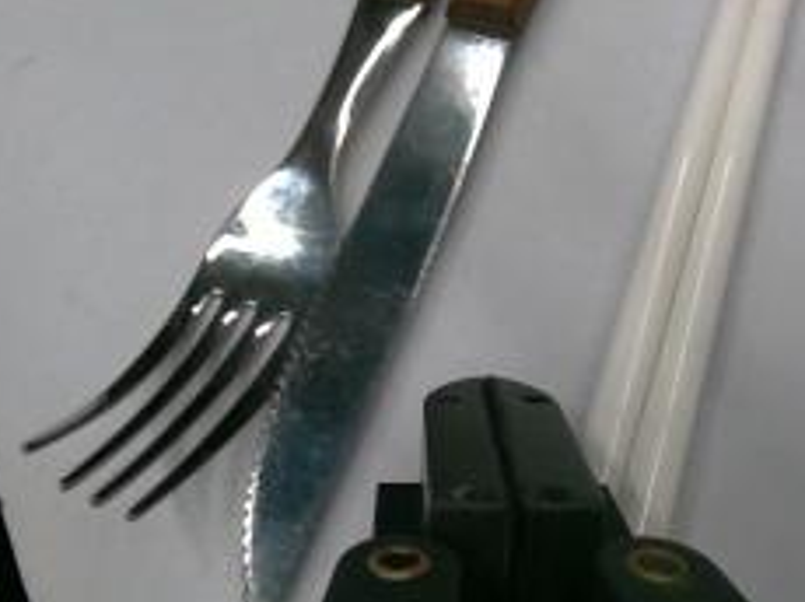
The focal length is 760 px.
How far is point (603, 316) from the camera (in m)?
0.118
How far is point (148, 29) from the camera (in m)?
0.153
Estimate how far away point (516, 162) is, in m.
0.130
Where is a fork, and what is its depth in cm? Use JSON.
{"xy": [264, 271], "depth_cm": 12.7}
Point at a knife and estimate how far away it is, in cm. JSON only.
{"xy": [348, 337], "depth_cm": 12.0}
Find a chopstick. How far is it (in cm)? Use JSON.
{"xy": [649, 383], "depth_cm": 11.3}
